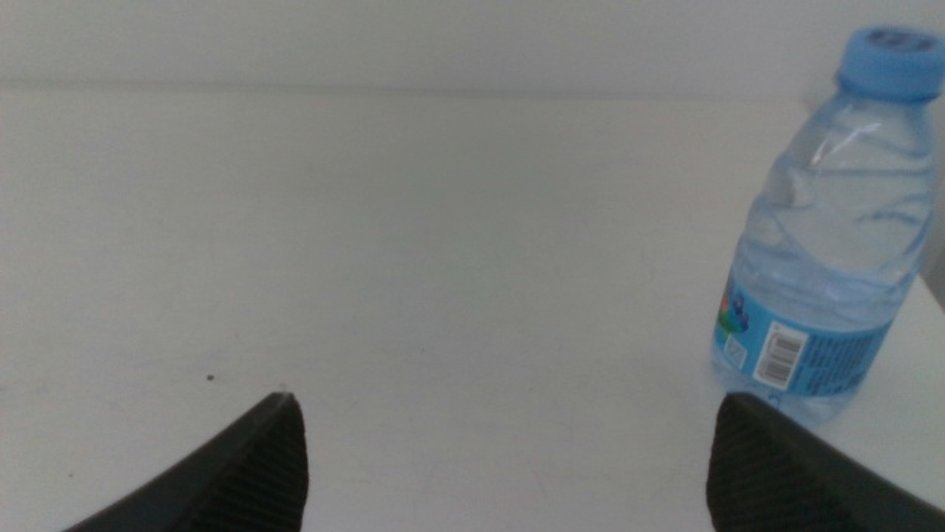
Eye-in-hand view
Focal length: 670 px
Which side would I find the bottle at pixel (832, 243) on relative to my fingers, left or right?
Right, judging by the image.
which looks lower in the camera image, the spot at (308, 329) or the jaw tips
The jaw tips are lower in the camera image.
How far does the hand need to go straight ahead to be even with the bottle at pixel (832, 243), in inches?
4.8in more.
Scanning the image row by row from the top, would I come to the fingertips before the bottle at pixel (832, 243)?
No.
